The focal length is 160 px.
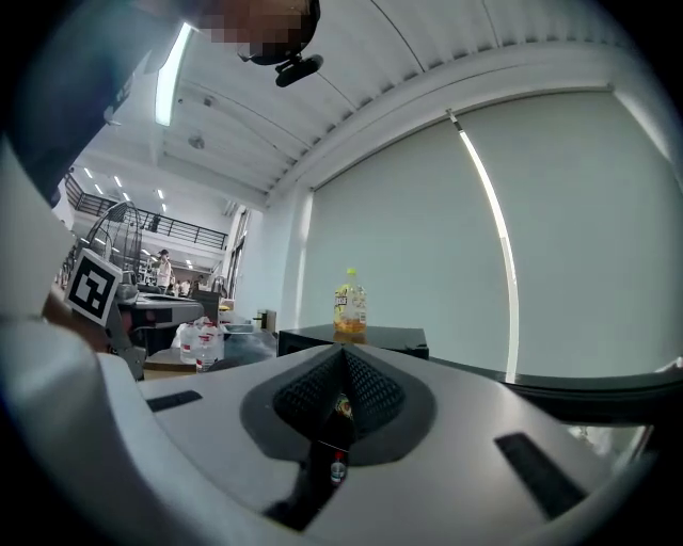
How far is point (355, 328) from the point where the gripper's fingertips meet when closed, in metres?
0.398

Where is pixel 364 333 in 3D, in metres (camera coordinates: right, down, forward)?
(0.066, 0.198, 0.469)

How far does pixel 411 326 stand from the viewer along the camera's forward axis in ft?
3.270

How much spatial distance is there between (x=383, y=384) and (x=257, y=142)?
2.715 meters

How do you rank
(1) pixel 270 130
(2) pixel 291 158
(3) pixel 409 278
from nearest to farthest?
1. (3) pixel 409 278
2. (1) pixel 270 130
3. (2) pixel 291 158

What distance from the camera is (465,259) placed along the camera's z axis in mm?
838

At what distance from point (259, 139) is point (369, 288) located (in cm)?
235.1

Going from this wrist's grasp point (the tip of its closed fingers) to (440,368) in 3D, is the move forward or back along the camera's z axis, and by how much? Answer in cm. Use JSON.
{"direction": "back", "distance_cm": 3.5}

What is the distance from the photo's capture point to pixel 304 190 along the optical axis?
7.178 feet

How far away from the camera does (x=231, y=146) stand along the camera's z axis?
5.603ft

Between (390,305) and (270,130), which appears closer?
(390,305)

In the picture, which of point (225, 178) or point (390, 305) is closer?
point (390, 305)

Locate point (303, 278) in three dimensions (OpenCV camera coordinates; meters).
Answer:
(-0.480, 0.130, 1.942)

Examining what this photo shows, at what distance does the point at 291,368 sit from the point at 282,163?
2839 mm

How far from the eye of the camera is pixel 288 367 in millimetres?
77

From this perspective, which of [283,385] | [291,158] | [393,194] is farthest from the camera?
[291,158]

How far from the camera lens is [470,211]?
0.846 metres

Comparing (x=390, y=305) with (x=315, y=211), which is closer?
(x=390, y=305)

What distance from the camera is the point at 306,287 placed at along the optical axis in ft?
6.101

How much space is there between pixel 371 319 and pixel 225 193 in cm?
309.1

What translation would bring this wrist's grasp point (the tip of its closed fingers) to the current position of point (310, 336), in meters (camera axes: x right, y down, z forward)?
(-0.084, 0.137, 0.318)

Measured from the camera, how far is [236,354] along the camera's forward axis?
1261mm

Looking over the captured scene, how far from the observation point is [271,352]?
1.500 meters

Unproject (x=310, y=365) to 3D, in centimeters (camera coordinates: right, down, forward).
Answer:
(-1.8, 5.4, 8.2)

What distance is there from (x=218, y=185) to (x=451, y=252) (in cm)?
343.7

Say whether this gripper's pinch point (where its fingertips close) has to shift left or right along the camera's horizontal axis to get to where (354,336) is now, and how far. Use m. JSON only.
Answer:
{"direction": "right", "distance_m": 0.040}

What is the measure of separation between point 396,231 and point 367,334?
95.6 centimetres
